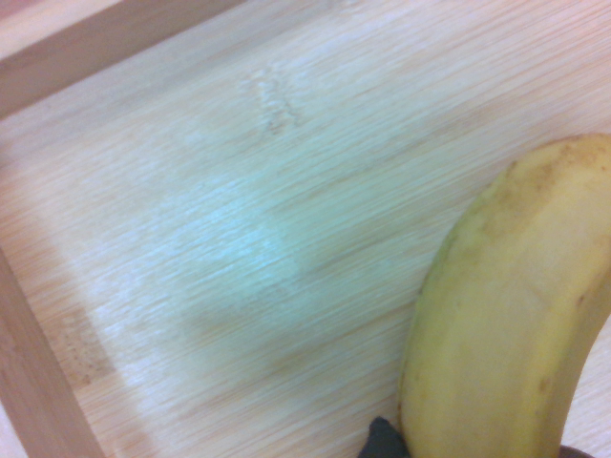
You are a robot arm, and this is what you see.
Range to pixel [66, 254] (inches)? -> 5.9 in
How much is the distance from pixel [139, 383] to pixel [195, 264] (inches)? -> 1.3 in
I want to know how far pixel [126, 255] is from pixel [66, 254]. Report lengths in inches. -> 0.6 in
